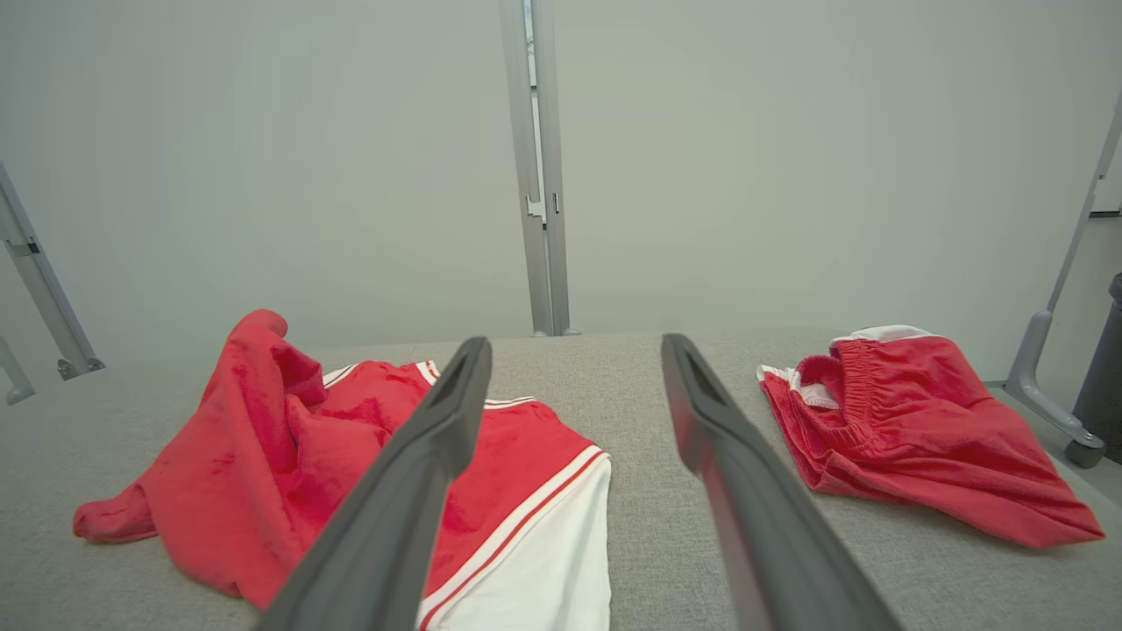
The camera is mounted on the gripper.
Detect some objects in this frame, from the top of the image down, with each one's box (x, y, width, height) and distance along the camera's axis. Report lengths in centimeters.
red cloth: [73, 310, 520, 298], 29.6 cm
red cloth: [759, 327, 345, 221], 30.4 cm
gray rolling stand: [258, 335, 642, 296], 5.8 cm
red and white shirt: [324, 361, 286, 268], 24.9 cm

